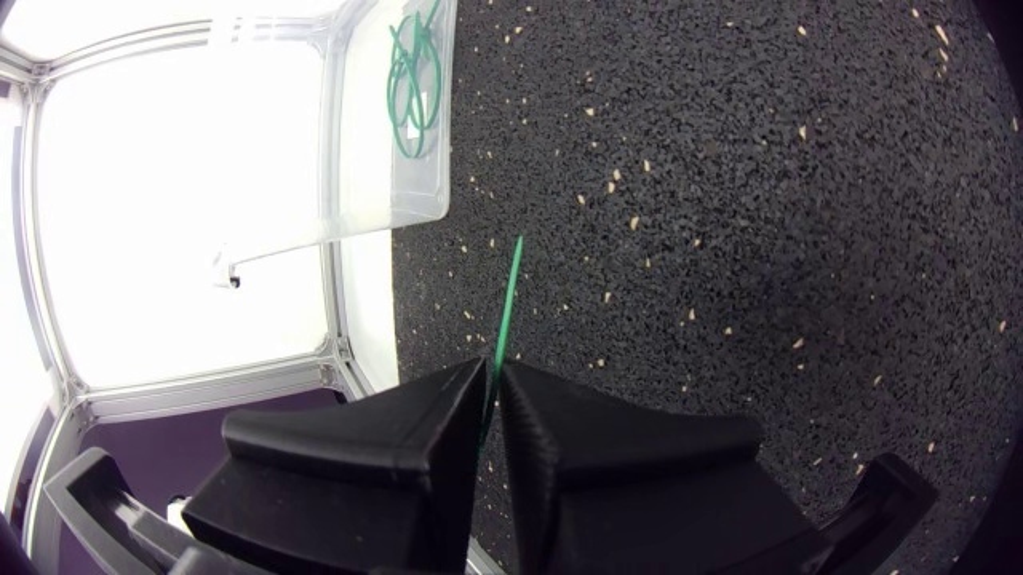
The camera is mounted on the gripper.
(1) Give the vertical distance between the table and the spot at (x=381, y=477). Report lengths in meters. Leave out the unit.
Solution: 0.130
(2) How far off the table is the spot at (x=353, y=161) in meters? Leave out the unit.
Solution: 0.076
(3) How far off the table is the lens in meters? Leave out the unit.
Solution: 0.136
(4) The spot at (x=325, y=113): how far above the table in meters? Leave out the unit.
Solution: 0.098
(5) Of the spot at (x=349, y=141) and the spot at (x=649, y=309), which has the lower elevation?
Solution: spot at (x=649, y=309)
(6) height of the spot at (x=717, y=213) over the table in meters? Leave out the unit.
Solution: 0.000
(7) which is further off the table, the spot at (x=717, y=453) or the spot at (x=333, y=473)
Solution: spot at (x=333, y=473)
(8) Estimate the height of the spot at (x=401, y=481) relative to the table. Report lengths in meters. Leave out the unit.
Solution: 0.128
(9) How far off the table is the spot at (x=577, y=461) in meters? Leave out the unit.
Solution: 0.112
